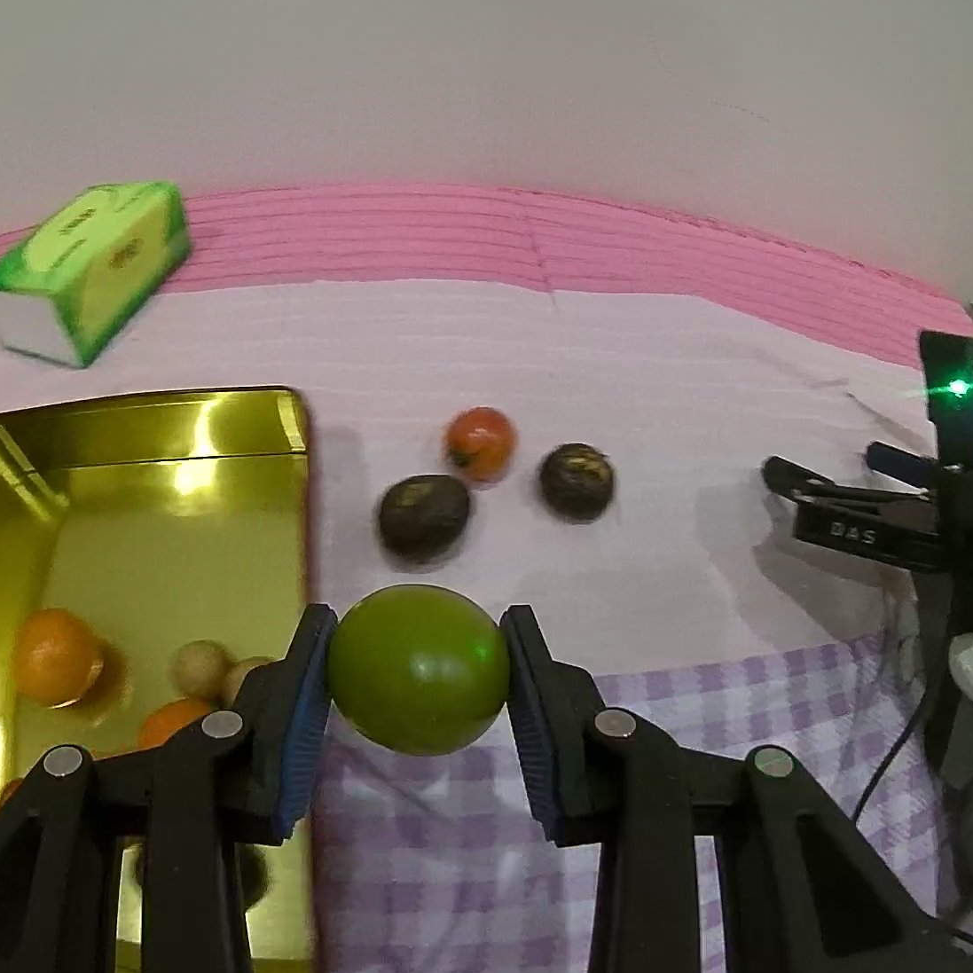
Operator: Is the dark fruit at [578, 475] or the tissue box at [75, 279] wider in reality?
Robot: the tissue box
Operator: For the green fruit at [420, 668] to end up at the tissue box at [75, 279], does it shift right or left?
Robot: left
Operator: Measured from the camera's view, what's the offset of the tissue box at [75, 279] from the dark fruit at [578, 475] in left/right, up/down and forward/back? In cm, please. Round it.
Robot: left: 27 centimetres, up: 11 centimetres, forward: 2 centimetres
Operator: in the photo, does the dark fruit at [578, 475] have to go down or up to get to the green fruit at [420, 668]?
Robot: down
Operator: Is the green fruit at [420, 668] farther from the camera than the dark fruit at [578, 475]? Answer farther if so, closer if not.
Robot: closer
